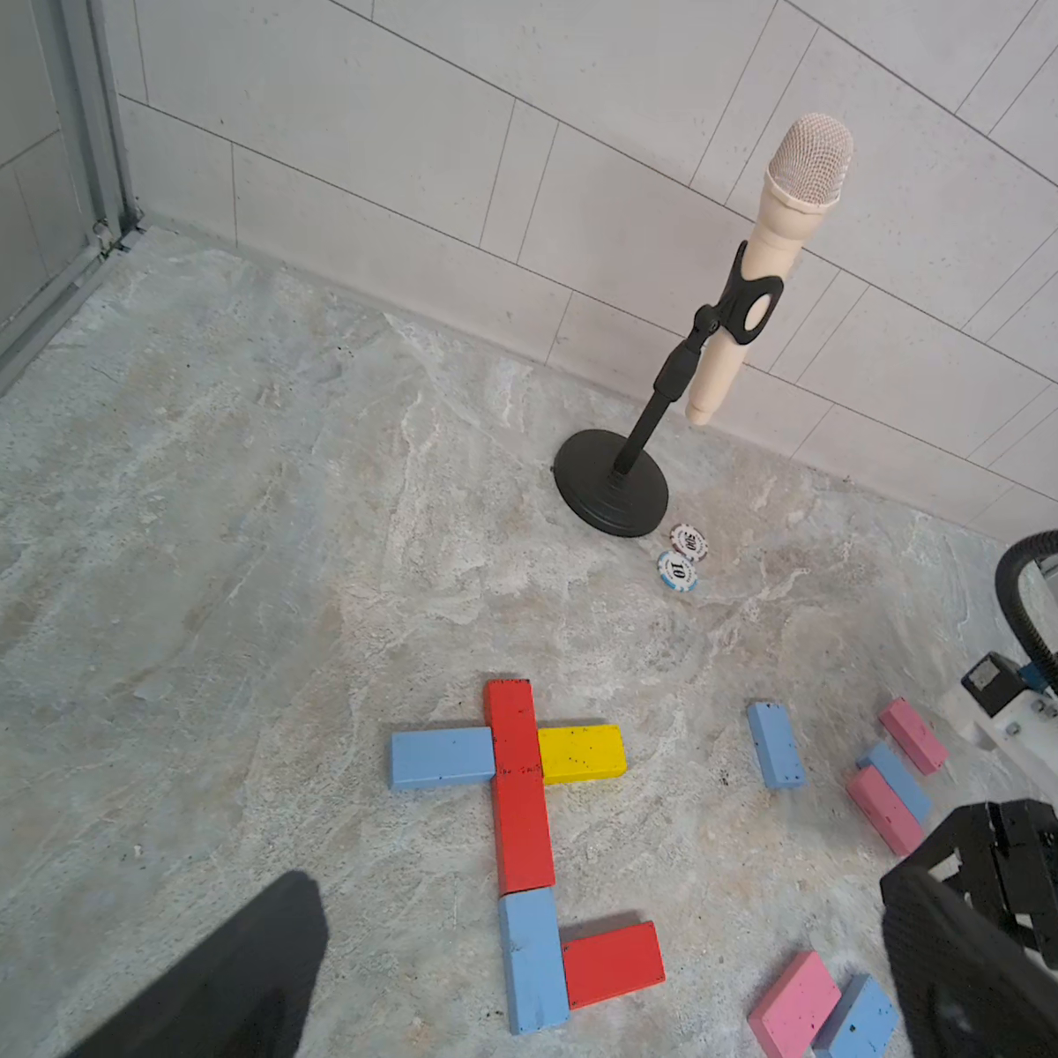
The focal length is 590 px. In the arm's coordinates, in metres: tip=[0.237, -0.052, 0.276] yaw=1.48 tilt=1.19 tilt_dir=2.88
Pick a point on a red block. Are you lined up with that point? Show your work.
Red block: pixel (610, 964)
Spot straight below the gripper: (383, 1011)
Offset right in the image ~ 0.116 m
Offset up in the image ~ 0.022 m
Image right, in the arm's axes = (cos(yaw), sin(yaw)) = (cos(1.48), sin(1.48)) = (0.091, 0.996)
Image up, in the arm's axes = (-sin(yaw), cos(yaw)) = (-0.996, 0.091)
Move = offset right * image right + offset up * image up = 0.116 * (0.091, 0.996) + 0.022 * (-0.996, 0.091) = (-0.011, 0.118) m
Target = tip + move = (0.237, -0.052) + (-0.011, 0.118) = (0.226, 0.066) m
Length of the move = sqrt((-0.011)**2 + 0.118**2) = 0.119 m
Lined up (within 0.02 m)? 0.119 >= 0.02, so no
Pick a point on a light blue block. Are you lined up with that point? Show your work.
Light blue block: pixel (769, 718)
Spot straight below the gripper: (383, 1011)
Offset right in the image ~ 0.252 m
Offset up in the image ~ 0.181 m
Image right, in the arm's axes = (cos(yaw), sin(yaw)) = (cos(1.48), sin(1.48)) = (0.091, 0.996)
Image up, in the arm's axes = (-sin(yaw), cos(yaw)) = (-0.996, 0.091)
Move = offset right * image right + offset up * image up = 0.252 * (0.091, 0.996) + 0.181 * (-0.996, 0.091) = (-0.157, 0.267) m
Target = tip + move = (0.237, -0.052) + (-0.157, 0.267) = (0.080, 0.215) m
Length of the move = sqrt((-0.157)**2 + 0.267**2) = 0.310 m
Lined up (within 0.02 m)? 0.310 >= 0.02, so no
